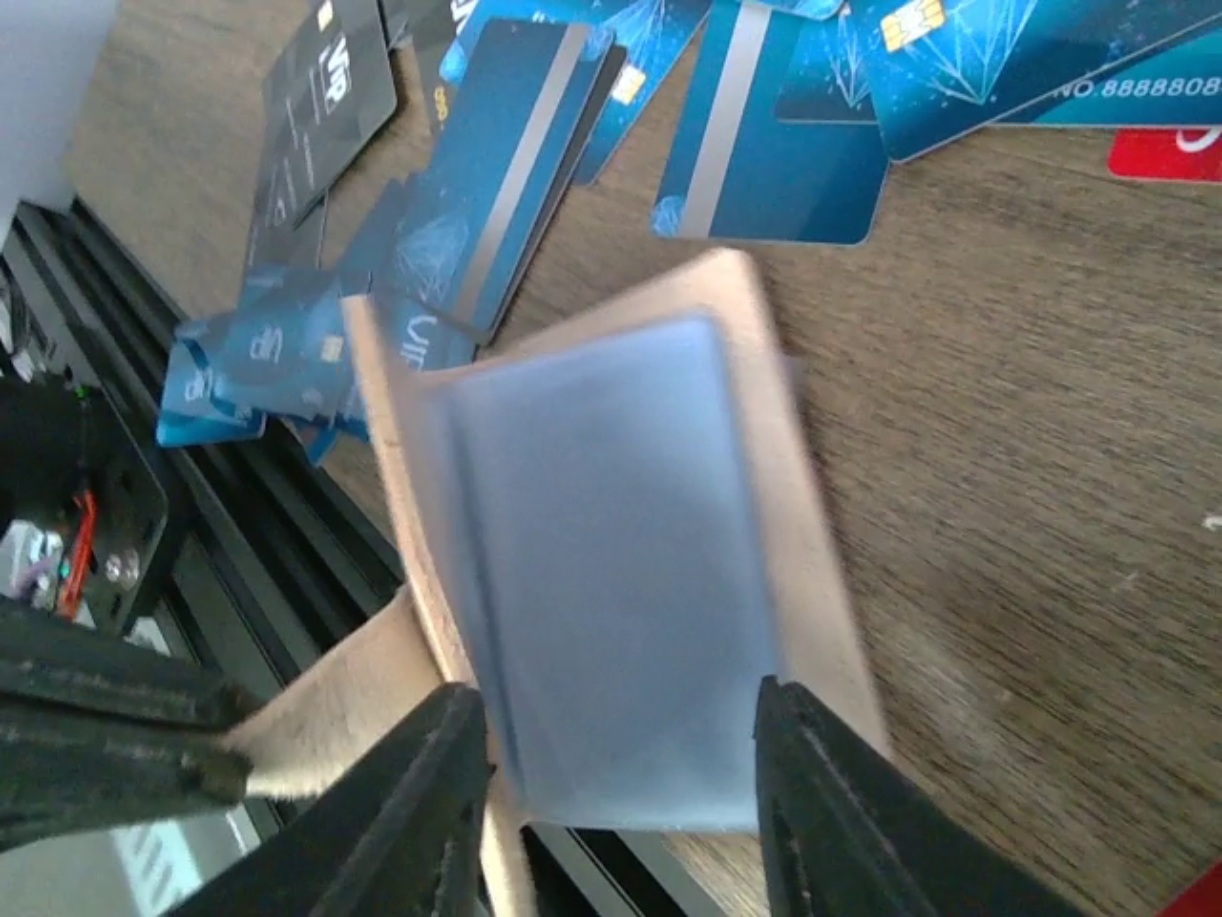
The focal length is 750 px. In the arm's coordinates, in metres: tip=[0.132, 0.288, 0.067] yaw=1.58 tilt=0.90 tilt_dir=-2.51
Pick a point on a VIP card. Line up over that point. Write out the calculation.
VIP card: pixel (757, 176)
Going straight down, the gripper lands at: (796, 705)
Offset right in the image ≈ 0.000 m
Offset up in the image ≈ 0.110 m
Image right, in the arm's axes = (cos(yaw), sin(yaw)) = (cos(1.58), sin(1.58)) = (-0.009, 1.000)
Image up, in the arm's axes = (-sin(yaw), cos(yaw)) = (-1.000, -0.009)
Move = offset right × image right + offset up × image up = 0.000 × (-0.009, 1.000) + 0.110 × (-1.000, -0.009) = (-0.110, -0.001) m
New position = tip + move = (0.132, 0.288) + (-0.110, -0.001) = (0.022, 0.287) m
Distance to move = √((-0.110)² + (-0.001)²) = 0.110 m
Lined up already (within 0.02 m)? 0.110 ≥ 0.02, so no
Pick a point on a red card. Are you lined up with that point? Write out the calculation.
Red card: pixel (1142, 153)
Going straight down, the gripper lands at: (796, 705)
Offset right in the image ≈ 0.066 m
Offset up in the image ≈ 0.087 m
Image right, in the arm's axes = (cos(yaw), sin(yaw)) = (cos(1.58), sin(1.58)) = (-0.009, 1.000)
Image up, in the arm's axes = (-sin(yaw), cos(yaw)) = (-1.000, -0.009)
Move = offset right × image right + offset up × image up = 0.066 × (-0.009, 1.000) + 0.087 × (-1.000, -0.009) = (-0.088, 0.065) m
New position = tip + move = (0.132, 0.288) + (-0.088, 0.065) = (0.044, 0.353) m
Distance to move = √((-0.088)² + 0.065²) = 0.109 m
Lined up (within 0.02 m)? 0.109 ≥ 0.02, so no
